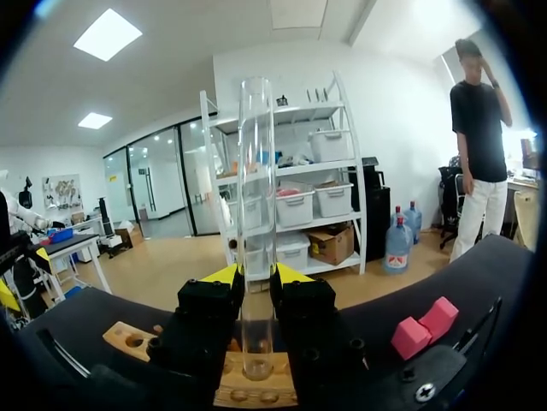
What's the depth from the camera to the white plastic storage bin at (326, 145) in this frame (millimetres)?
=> 1243
